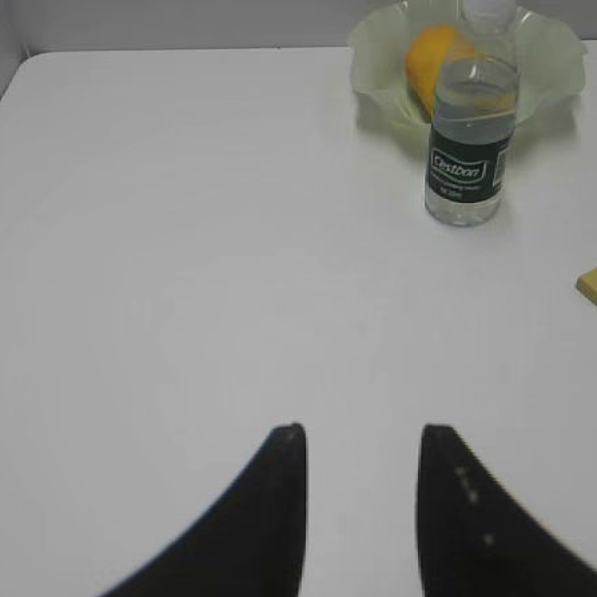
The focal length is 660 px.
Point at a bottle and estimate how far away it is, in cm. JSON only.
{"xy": [477, 80], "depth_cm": 42.7}
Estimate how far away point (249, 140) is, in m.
0.578
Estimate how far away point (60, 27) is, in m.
0.660
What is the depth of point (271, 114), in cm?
60.5
